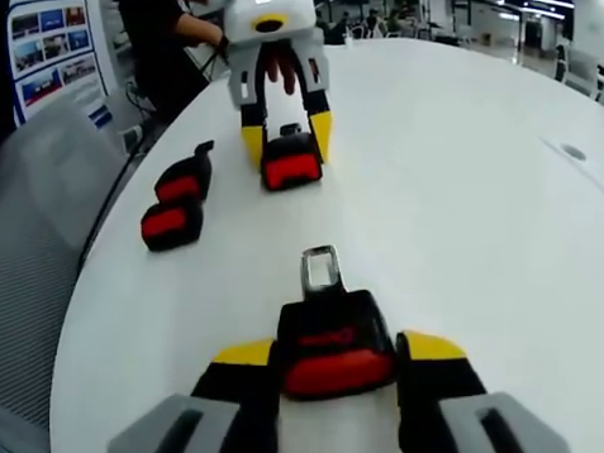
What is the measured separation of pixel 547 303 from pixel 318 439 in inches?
5.92

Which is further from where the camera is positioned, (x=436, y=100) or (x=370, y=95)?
(x=370, y=95)

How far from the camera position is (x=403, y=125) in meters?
0.296

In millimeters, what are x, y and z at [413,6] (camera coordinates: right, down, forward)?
(2204, -4676, 3837)

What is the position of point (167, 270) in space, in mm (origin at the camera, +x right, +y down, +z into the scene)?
(-106, 34, 189)

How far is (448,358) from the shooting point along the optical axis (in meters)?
0.074

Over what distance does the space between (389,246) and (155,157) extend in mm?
390

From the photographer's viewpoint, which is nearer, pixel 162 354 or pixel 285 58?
pixel 162 354

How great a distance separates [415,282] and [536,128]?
347 millimetres

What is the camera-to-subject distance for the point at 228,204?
237 mm

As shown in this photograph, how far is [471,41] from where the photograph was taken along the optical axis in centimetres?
371.9

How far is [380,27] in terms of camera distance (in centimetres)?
414.3

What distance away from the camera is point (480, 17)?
10.685 feet

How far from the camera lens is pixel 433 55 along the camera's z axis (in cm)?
72.0

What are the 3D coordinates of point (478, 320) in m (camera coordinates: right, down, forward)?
(0.094, 0.052, 0.115)

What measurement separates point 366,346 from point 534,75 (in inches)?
41.45

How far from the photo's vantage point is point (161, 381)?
4.86 inches

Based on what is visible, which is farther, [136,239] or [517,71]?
[517,71]

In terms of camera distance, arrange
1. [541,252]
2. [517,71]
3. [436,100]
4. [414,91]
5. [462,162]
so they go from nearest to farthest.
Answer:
[541,252] → [462,162] → [436,100] → [414,91] → [517,71]

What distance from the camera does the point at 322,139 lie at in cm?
24.1

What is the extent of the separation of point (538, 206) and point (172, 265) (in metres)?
0.306

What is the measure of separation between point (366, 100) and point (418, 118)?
0.362ft

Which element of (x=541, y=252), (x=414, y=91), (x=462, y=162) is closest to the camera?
(x=541, y=252)
